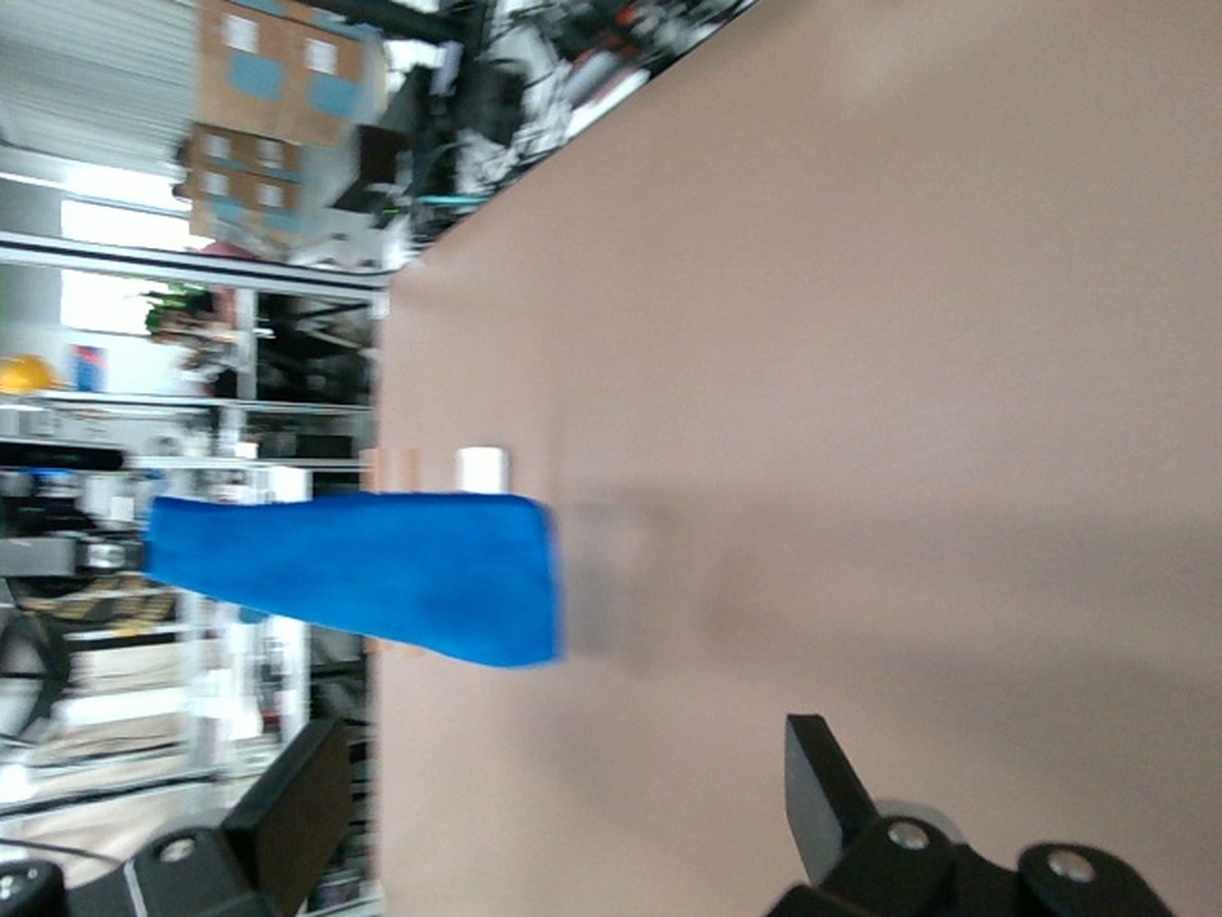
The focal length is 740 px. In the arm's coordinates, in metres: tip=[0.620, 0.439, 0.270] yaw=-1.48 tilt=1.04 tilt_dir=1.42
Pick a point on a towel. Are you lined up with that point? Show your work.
Towel: pixel (365, 572)
Where the gripper would land if lowered straight down: (1146, 626)
Offset right in the picture ≈ -0.438 m
Offset up in the picture ≈ 0.014 m
Picture right, in the arm's axes = (cos(yaw), sin(yaw)) = (cos(-1.48), sin(-1.48)) = (0.091, -0.996)
Picture up, in the arm's axes = (-sin(yaw), cos(yaw)) = (0.996, 0.091)
Move = offset right * picture right + offset up * picture up = -0.438 * (0.091, -0.996) + 0.014 * (0.996, 0.091) = (-0.026, 0.438) m
Target = tip + move = (0.620, 0.439) + (-0.026, 0.438) = (0.594, 0.877) m
Distance to move = sqrt((-0.026)^2 + 0.438^2) = 0.439 m
Lined up (within 0.02 m)? 0.439 >= 0.02, so no
